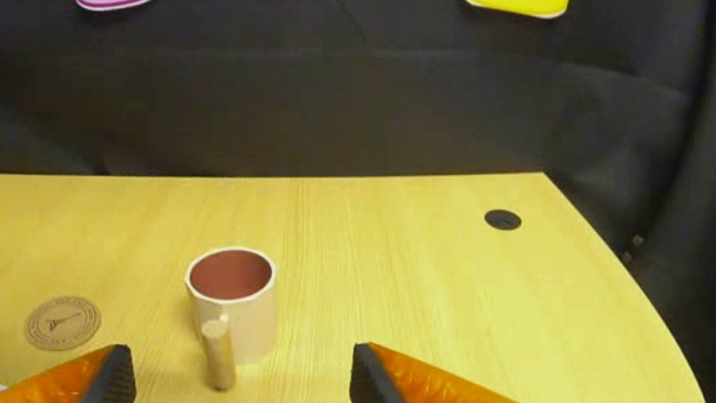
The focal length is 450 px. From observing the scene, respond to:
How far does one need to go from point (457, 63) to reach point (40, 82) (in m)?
0.606

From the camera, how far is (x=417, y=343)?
1.180 feet

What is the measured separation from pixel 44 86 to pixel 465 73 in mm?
616

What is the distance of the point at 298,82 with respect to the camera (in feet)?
1.867

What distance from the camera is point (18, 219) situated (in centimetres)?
46.9

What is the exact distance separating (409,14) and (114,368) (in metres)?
0.548

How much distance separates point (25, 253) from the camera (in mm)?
415

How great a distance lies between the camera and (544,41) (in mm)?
578

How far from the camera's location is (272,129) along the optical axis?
612 millimetres

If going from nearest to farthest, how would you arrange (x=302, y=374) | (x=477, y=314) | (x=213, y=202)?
(x=302, y=374)
(x=477, y=314)
(x=213, y=202)

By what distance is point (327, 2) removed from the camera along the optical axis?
19.39 inches

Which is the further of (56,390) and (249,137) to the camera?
(249,137)

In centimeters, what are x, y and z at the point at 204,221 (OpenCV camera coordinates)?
(-17.8, 3.0, 49.3)

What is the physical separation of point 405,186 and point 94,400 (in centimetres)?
48.8

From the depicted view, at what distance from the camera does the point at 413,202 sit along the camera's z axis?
52.7 centimetres

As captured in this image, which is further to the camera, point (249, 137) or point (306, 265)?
point (249, 137)

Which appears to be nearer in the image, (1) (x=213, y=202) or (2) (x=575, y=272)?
(2) (x=575, y=272)

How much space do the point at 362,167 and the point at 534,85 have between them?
0.314 metres

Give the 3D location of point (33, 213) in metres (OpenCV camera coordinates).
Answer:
(-0.436, 0.031, 0.482)

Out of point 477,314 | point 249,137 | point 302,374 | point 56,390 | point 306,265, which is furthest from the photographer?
point 249,137

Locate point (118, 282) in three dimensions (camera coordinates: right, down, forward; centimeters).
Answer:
(-24.0, 10.2, 39.8)

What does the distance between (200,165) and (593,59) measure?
67.0 centimetres

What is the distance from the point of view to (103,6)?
0.420 meters
